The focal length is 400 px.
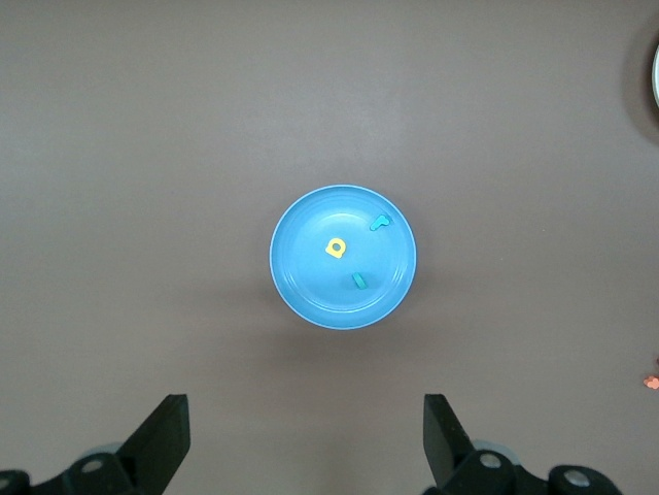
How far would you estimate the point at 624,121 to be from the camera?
1.735 feet

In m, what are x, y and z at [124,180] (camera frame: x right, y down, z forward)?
(-0.291, -0.099, 0.553)

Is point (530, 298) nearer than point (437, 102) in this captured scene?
No

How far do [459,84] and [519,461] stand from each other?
21.85 inches

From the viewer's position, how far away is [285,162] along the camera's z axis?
1.790 ft

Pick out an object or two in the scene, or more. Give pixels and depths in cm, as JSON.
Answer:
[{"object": "blue plate", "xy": [300, 279], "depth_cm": 55.6}]

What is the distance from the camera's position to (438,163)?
54.2 centimetres

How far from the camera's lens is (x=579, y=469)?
9.8 cm

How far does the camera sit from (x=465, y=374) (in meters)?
0.58

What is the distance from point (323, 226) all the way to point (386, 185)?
4.05 inches

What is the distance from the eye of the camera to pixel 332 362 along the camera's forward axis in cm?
58.3

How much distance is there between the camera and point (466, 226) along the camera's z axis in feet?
1.81

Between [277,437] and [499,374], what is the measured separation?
344 mm

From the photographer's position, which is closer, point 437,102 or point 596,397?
point 437,102

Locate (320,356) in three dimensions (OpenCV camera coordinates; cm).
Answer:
(-1.7, 15.2, 58.2)

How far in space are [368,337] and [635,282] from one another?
1.267ft

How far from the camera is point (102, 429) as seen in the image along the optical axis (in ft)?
1.99

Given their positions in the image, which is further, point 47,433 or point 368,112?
point 47,433
